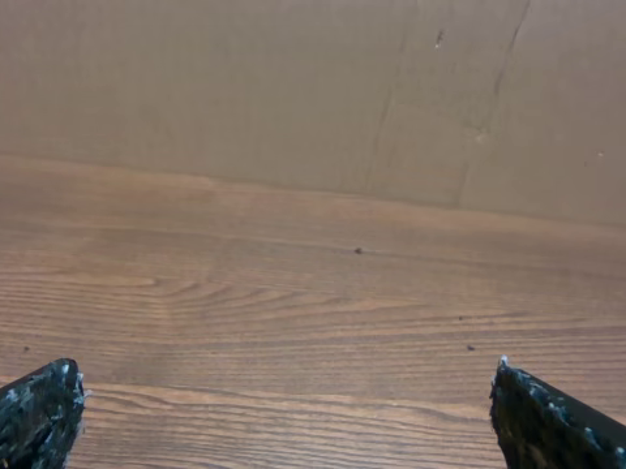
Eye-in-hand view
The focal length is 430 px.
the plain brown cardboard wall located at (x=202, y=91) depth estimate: 55.7 cm
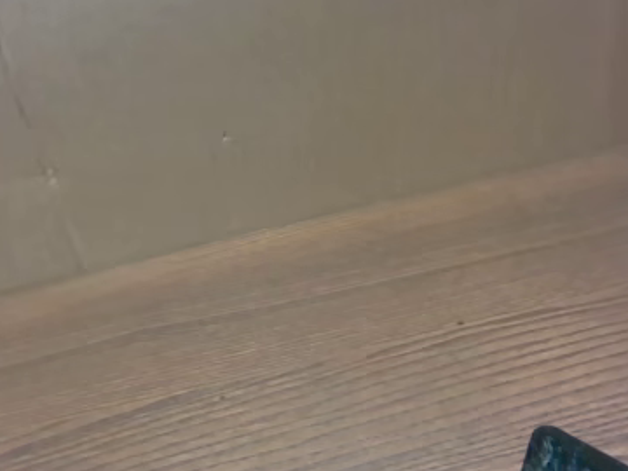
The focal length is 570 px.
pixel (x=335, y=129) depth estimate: 61.3 cm
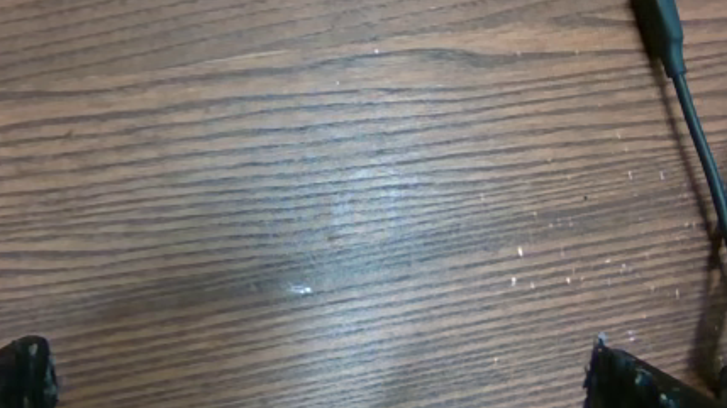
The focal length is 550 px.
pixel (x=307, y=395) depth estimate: 17.7 cm
